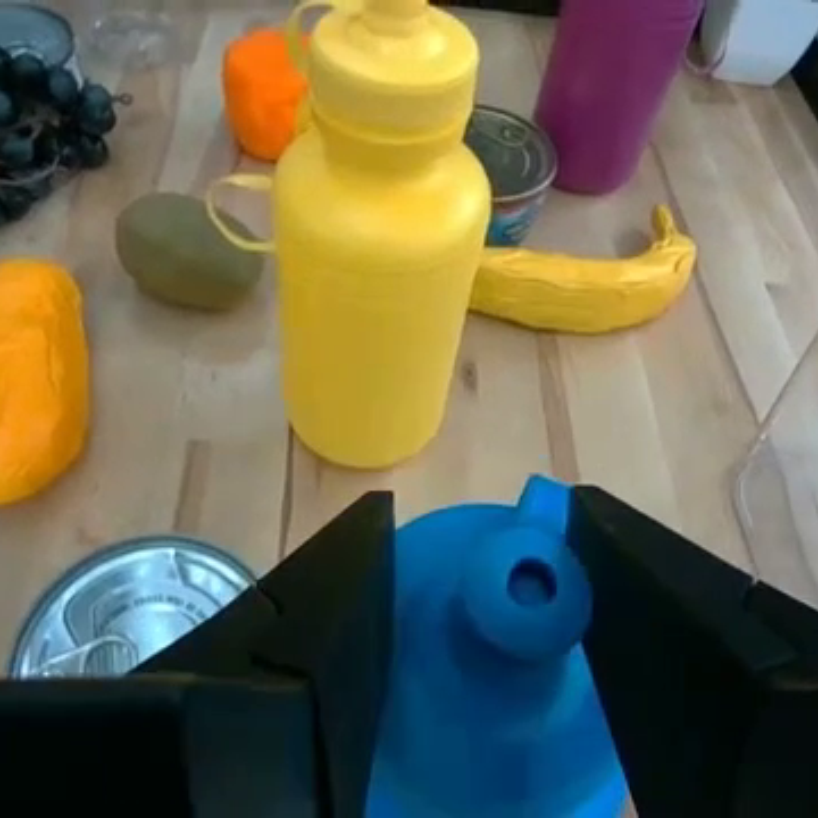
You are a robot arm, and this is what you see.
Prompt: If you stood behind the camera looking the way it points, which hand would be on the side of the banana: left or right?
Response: right

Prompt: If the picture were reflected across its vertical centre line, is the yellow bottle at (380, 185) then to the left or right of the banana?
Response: right

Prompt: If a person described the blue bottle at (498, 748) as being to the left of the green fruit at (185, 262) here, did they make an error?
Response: yes

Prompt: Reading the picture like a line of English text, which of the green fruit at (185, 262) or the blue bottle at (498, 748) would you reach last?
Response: the blue bottle

